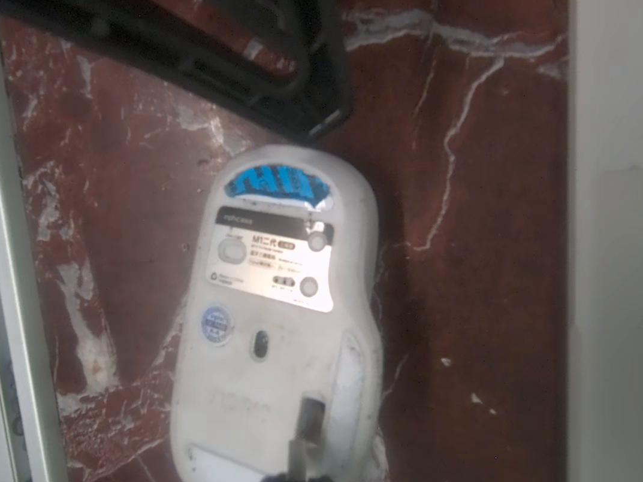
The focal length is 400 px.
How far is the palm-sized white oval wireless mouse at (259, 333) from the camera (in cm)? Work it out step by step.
Physical span ~ 6.0 cm
Opposite edges: (184, 325), (381, 346)
Span in pixels = sqrt((381 - 184)**2 + (346 - 325)**2) = 198 px
Depth = focal length * physical span / span in pixels = 400 * 6.0 / 198 = 12.1 cm
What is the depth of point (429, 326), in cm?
13.8
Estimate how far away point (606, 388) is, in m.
0.121
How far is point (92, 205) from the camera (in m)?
0.161
